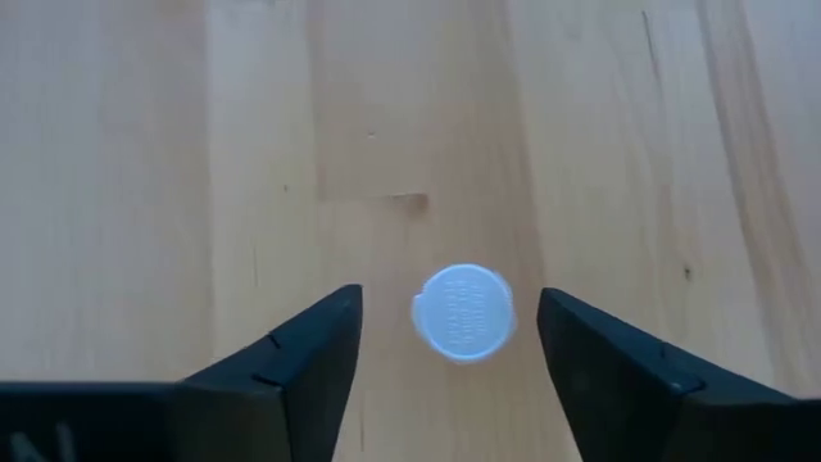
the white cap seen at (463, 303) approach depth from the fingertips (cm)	0.6
